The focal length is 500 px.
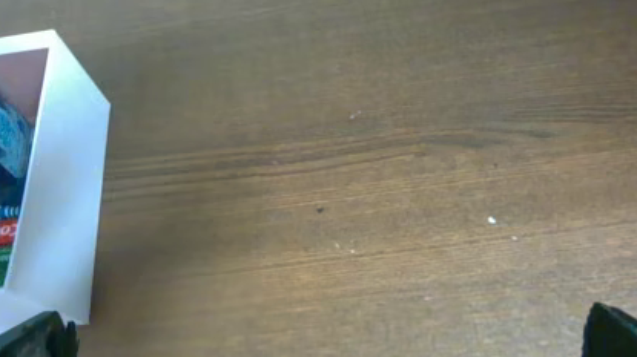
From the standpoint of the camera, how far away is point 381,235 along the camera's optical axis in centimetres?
35.8

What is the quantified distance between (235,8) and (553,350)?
0.39 m

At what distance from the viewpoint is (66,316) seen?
0.32m

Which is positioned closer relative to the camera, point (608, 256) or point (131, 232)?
point (608, 256)

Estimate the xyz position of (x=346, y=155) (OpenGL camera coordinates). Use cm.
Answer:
(2.1, 1.8, -39.0)

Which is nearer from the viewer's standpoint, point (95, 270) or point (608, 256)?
point (608, 256)

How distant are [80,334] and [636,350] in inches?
13.78

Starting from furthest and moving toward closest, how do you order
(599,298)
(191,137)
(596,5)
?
1. (596,5)
2. (191,137)
3. (599,298)

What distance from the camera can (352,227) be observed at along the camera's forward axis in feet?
1.19

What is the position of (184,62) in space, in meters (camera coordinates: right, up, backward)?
(-0.122, 0.107, -0.448)

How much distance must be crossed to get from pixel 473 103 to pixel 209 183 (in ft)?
0.72

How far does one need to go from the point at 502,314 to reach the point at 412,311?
0.06m

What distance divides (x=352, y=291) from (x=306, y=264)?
3.7 cm

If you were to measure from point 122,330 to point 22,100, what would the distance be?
0.702 ft

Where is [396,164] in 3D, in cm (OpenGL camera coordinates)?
(6.0, 1.1, -38.3)

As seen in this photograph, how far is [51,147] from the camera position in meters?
0.32

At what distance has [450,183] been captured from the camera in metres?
0.37

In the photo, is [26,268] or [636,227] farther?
[636,227]

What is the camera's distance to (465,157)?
38.1 centimetres

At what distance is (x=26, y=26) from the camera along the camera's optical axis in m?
0.49

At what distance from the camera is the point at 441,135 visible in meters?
0.39

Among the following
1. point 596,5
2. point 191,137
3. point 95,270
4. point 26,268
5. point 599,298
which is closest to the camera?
point 26,268

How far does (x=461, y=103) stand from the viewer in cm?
40.4
